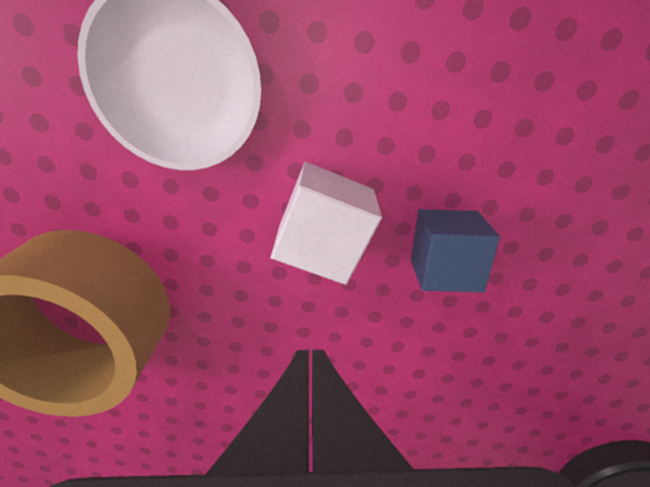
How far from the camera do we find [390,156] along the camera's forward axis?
19.4 centimetres

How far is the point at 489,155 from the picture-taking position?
0.193 m

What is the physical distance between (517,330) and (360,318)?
104mm

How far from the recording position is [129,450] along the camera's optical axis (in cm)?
31.2

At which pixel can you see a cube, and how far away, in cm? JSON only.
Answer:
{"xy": [453, 251], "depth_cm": 18.2}

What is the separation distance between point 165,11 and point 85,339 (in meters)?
0.212

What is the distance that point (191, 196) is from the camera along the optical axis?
20.6cm

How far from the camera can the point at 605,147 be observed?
191 millimetres

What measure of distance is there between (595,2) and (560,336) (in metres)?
0.191

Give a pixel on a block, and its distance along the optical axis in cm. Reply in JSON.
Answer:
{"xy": [326, 224], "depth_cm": 16.9}

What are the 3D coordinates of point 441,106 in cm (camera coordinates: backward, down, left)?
(-18.2, -6.7, -5.6)

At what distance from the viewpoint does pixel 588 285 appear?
23.0 centimetres

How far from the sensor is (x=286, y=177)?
0.656 ft

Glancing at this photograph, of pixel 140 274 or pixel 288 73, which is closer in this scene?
pixel 288 73

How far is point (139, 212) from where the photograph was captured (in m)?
0.211

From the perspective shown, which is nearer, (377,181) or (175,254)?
(377,181)

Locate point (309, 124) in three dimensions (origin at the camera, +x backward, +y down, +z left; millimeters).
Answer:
(-187, -59, 8)

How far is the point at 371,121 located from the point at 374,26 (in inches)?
1.60

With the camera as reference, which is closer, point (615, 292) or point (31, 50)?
point (31, 50)

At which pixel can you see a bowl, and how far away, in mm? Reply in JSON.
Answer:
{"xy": [171, 78], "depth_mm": 174}
